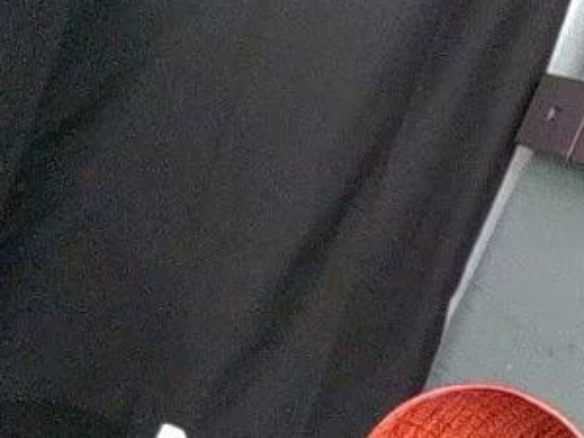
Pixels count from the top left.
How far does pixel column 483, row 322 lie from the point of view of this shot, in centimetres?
87.9 centimetres.

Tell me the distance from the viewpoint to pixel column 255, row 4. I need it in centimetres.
79.5 centimetres.

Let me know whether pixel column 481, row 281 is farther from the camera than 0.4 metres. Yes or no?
Yes.

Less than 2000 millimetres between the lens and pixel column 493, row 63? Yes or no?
Yes.

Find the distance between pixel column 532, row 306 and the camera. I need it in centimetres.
82.6 centimetres.

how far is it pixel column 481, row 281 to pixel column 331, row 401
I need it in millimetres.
232 millimetres.

